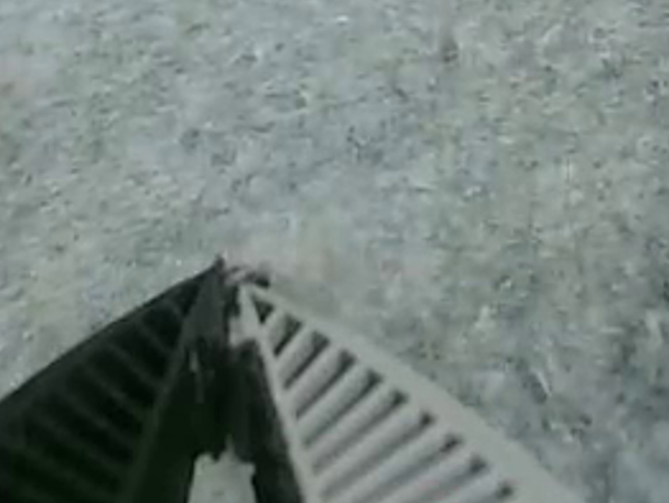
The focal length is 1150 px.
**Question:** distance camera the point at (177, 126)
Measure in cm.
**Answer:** 29.1 cm

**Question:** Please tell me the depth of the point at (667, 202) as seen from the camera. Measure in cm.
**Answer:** 24.3 cm

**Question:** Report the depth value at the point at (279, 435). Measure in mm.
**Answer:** 108 mm

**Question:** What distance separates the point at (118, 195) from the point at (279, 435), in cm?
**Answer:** 18.1 cm

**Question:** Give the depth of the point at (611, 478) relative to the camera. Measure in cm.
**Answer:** 20.8 cm

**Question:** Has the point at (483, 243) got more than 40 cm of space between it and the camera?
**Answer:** no

